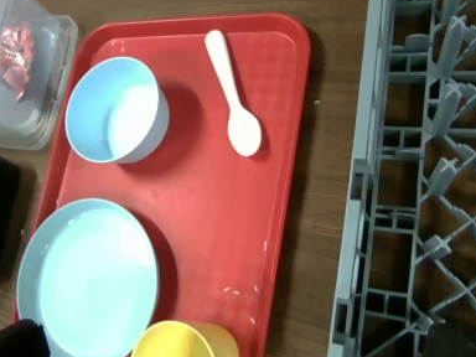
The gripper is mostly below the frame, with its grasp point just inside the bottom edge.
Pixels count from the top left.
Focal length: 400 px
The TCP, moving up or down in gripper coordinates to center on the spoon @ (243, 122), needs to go 3.3 cm down.
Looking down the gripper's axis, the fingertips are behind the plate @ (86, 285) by 28.9 cm.
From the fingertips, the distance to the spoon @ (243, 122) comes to 33.4 cm.
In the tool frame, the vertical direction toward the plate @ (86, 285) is down.
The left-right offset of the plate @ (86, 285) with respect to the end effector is 16.4 cm to the left.
